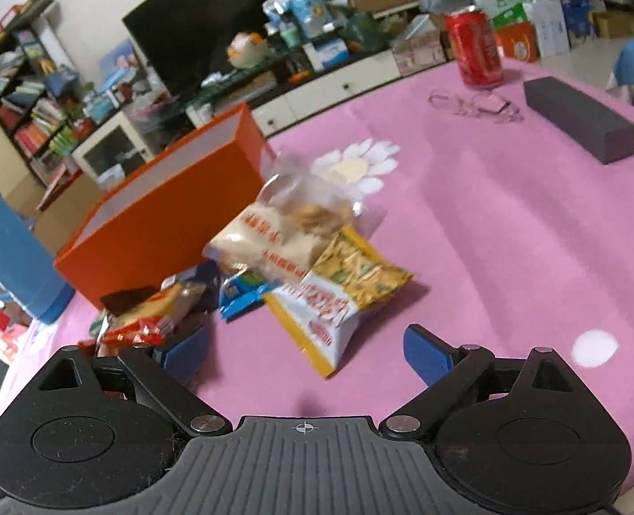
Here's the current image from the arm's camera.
Operator: What distance separates the orange box located at [169, 220] from the dark rectangular case located at [578, 120]? Use centimetres.
Robot: My estimate is 40.4 cm.
Operator: Give me the depth of the upright red can located at [474, 49]. Use centimetres.
Robot: Its depth is about 33.3 cm.
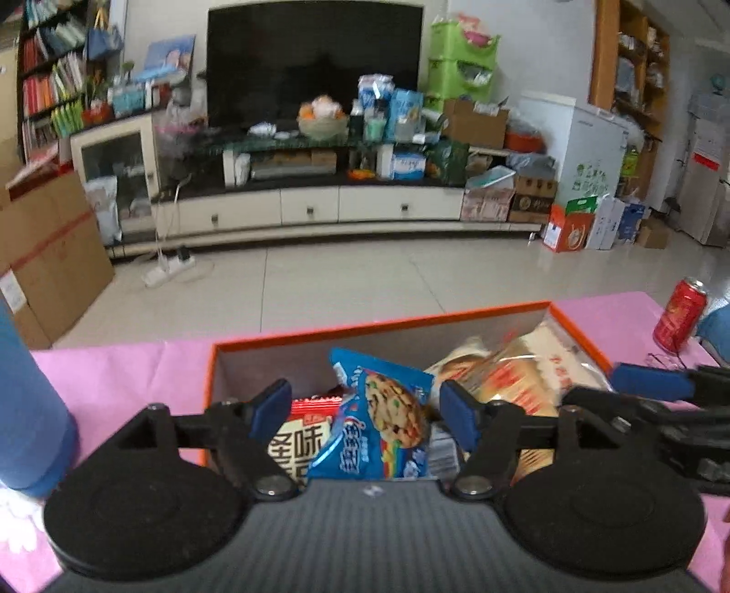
Operator: What distance separates the spot at [298, 26] from the blue cookie packet located at [381, 420]? Use centimetres.
Robot: My estimate is 166.9 cm.
Operator: Give me the depth of the blue cookie packet located at [381, 420]. Use centimetres.
Robot: Its depth is about 17.8 cm.
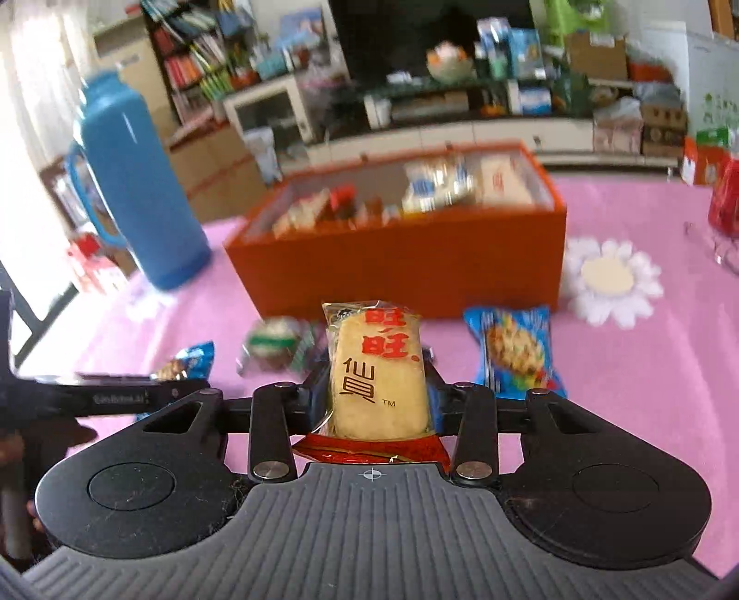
Operator: What distance separates the spot at [261, 126] from the spot at [505, 453]? Use centimetres.
Robot: My estimate is 199.2 cm.
Operator: Give me the depth of the spot at [261, 126]. Use centimetres.
Robot: Its depth is about 172.8 cm.
